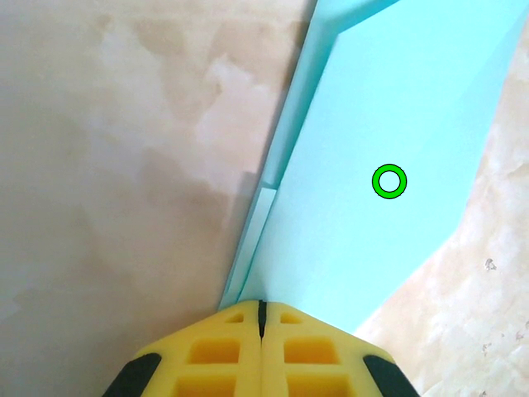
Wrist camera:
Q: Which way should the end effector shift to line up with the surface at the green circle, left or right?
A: right
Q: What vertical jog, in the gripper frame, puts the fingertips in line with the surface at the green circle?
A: up 32 mm
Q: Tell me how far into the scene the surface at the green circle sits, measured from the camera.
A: ~104 mm
